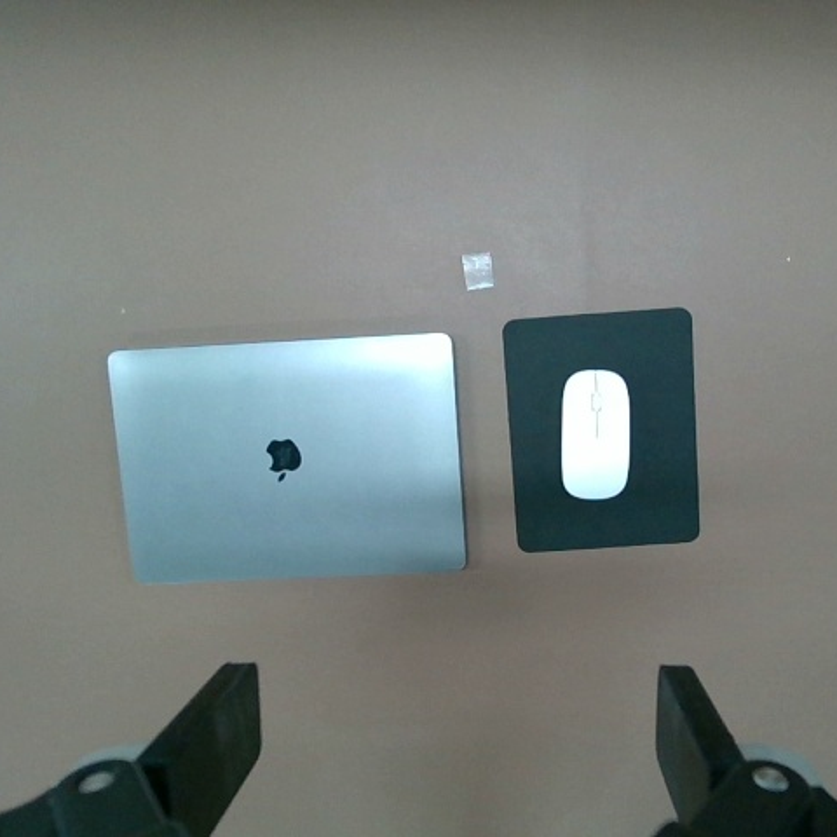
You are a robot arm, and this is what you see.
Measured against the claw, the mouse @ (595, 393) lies right.
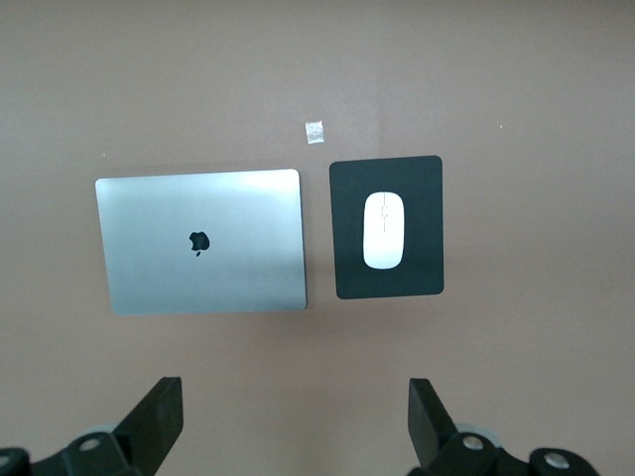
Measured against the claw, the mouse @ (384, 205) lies right.
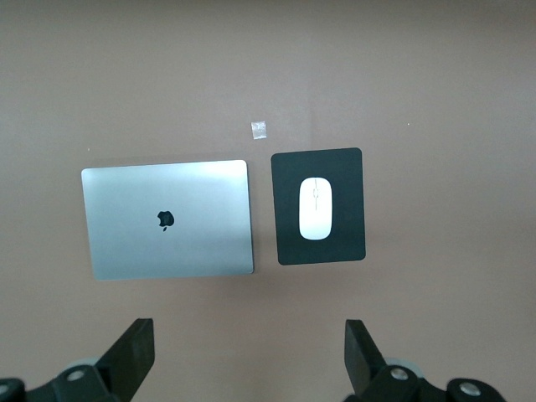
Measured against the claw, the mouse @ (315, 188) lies right.
